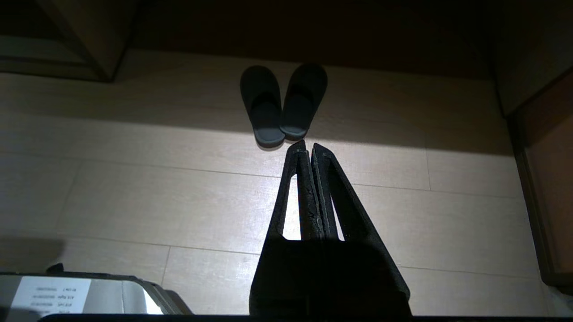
Report the depth value at the point at column 558, row 106. I need it in mm. Answer: 681
Less than 1500 millimetres between the lens and the point at column 180, row 77? Yes or no? Answer: Yes
What is the depth value of the point at column 400, row 166? I need it in mm. Answer: 771
distance from camera to the point at column 134, row 245? I need it in mm. Answer: 672
Depth estimate for the point at column 337, row 111, please. I need it in mm. Answer: 832
Give me the range from the camera to the point at column 190, row 96. I need it in mm. Answer: 837
